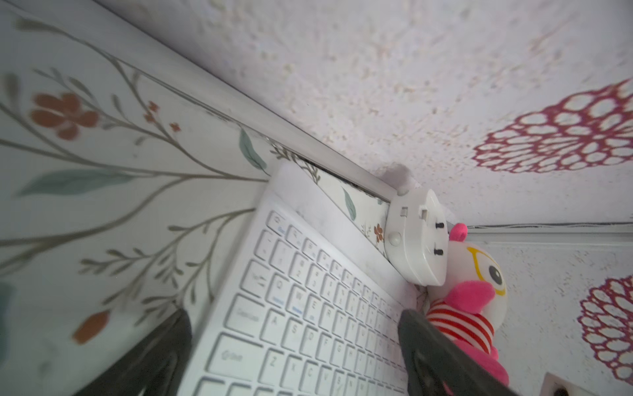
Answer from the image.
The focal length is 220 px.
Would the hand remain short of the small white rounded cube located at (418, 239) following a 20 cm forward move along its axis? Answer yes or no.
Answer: No
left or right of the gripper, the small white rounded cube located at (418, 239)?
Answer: Right
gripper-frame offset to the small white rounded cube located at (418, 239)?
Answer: Right: 11.0 cm, then down: 3.9 cm, then forward: 10.5 cm
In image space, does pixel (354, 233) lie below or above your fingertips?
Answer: Above
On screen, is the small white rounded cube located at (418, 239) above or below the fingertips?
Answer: Above
